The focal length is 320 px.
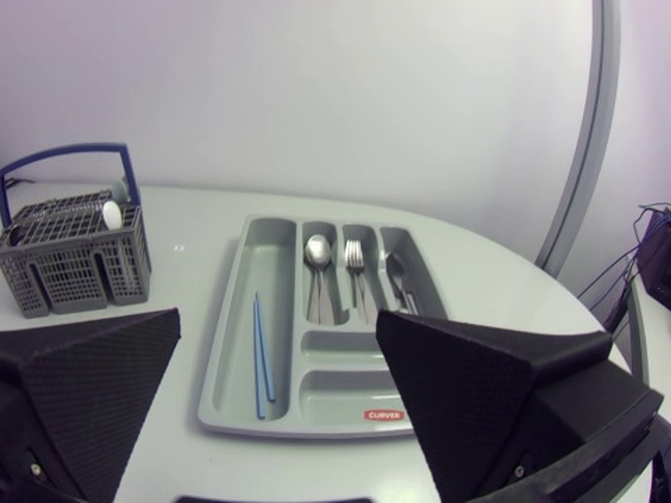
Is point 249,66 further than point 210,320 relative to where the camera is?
Yes

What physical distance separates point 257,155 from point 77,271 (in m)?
0.491

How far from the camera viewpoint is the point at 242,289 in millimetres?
424

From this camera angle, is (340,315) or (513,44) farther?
(513,44)

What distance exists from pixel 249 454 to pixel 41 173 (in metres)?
1.021

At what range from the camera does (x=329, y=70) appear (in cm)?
60.1

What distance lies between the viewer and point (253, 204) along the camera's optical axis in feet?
2.223

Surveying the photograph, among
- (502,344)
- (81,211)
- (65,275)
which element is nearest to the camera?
(502,344)

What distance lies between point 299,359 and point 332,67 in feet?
1.899

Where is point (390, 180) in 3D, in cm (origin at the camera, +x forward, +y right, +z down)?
(75.1, 13.7, -16.8)

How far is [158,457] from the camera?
0.216 metres

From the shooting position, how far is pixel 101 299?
341mm

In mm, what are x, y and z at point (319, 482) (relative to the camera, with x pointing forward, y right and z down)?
(233, -5, 210)

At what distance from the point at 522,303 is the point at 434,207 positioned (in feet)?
1.213

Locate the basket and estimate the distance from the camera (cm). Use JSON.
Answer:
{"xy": [76, 254], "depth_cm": 29.2}

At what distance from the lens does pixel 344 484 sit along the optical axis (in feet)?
0.771

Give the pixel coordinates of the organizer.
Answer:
[283, 405]

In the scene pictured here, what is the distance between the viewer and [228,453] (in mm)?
241

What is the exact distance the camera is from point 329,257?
0.519 m
